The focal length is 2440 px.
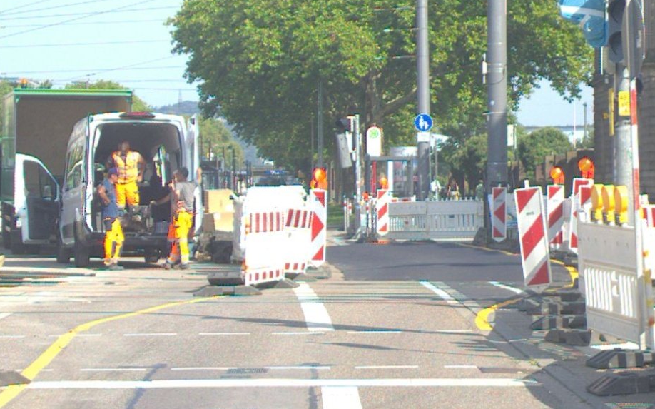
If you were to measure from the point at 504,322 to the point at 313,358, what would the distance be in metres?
4.47

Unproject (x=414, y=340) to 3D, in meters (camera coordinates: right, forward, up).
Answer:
(0.76, 21.19, -1.17)

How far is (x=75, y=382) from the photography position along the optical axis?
682 inches

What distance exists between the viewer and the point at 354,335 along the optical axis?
21746mm

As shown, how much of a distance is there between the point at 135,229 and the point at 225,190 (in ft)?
22.2

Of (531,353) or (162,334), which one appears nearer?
(531,353)

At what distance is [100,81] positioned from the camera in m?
53.0

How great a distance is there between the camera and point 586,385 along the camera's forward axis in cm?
1675

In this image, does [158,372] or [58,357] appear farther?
[58,357]

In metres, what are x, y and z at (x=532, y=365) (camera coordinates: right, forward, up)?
(1.59, 18.89, -1.23)

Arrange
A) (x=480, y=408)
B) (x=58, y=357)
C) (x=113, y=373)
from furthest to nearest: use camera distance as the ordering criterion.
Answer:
(x=58, y=357)
(x=113, y=373)
(x=480, y=408)

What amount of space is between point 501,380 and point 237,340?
14.5ft

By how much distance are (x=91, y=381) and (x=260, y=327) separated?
5.58 meters

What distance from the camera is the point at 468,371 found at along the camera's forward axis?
18.0 meters

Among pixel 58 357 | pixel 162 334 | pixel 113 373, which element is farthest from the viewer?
pixel 162 334

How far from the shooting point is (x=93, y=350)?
66.9ft

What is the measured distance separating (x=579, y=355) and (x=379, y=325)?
405 centimetres

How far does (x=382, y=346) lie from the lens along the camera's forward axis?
2040 cm

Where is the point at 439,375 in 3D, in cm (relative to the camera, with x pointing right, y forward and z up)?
(80, 1755, -122)

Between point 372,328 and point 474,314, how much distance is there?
207 cm

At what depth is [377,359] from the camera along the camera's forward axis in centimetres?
1923

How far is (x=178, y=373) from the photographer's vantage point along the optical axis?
17.9 m
